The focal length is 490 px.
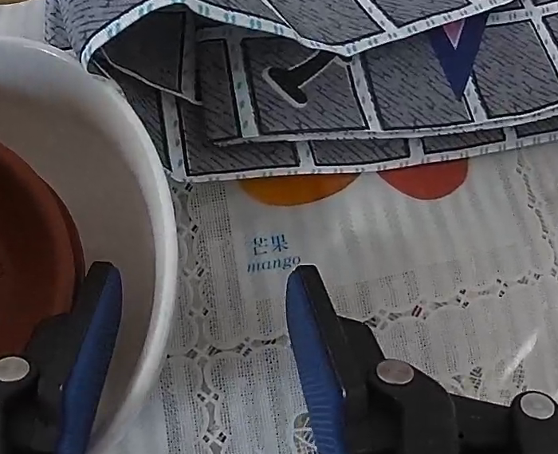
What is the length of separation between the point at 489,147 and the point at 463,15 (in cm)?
4.6

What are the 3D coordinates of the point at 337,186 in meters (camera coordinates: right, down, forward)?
(0.019, -0.013, 0.161)

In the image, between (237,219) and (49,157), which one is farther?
(237,219)

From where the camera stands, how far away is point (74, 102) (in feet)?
0.349

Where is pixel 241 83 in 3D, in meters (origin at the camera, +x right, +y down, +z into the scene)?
(-0.011, -0.044, 0.145)

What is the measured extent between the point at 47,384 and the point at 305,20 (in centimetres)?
12.0

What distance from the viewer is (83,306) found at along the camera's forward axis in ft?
0.298

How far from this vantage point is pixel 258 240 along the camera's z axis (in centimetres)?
15.4

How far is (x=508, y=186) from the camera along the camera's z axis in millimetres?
165

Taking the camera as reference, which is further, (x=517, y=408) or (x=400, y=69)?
(x=400, y=69)

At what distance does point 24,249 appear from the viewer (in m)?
0.109

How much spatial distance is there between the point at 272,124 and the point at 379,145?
39 mm

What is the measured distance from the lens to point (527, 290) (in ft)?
0.501

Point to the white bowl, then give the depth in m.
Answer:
[5, 88], 0.110 m

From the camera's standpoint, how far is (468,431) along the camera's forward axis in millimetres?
75

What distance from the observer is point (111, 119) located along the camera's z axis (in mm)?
102

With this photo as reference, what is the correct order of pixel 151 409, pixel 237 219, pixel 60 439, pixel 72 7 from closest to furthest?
pixel 60 439, pixel 72 7, pixel 151 409, pixel 237 219

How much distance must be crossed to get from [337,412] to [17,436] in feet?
0.166
